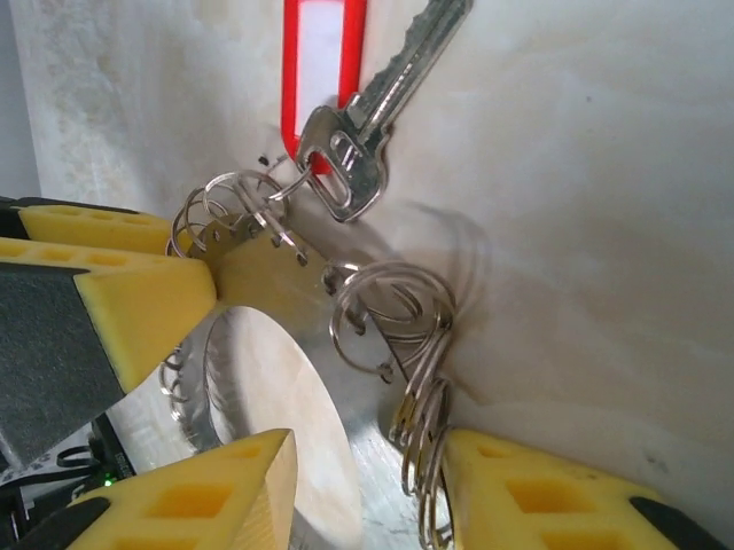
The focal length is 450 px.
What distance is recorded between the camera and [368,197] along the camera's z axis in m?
0.101

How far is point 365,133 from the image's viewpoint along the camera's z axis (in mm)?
96

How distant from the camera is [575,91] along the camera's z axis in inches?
2.57

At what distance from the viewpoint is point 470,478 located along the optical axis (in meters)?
0.070

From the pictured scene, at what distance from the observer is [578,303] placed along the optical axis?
0.071 metres

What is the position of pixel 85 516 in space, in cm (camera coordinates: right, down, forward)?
(-3.9, 3.2, 6.1)

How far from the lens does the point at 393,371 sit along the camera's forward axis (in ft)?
0.326

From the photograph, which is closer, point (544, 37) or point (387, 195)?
point (544, 37)

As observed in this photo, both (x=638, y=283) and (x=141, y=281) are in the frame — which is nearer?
(x=638, y=283)

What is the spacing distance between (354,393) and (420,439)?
0.023 metres

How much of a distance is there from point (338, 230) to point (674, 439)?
0.079 meters

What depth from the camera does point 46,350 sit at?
10.7 centimetres

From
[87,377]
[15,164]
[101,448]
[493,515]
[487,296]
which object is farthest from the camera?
[15,164]

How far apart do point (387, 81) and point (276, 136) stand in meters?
0.044

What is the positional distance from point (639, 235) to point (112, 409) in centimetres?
43.8

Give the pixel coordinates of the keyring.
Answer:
[247,282]

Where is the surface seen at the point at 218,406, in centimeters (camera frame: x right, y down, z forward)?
(-6.2, 5.3, 18.9)

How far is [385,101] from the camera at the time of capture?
92 millimetres
